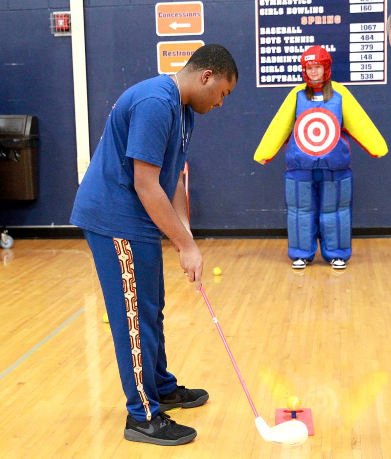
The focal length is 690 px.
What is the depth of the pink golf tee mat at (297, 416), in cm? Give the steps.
Endpoints: (274, 421), (313, 422)
Real size ≈ 14.1 cm
Size in the image = sqrt((313 - 274)^2 + (422 - 421)^2) = 39 px
Distance from the camera = focal length * real size / size in the image = 690 * 14.1 / 39 = 249.5 cm
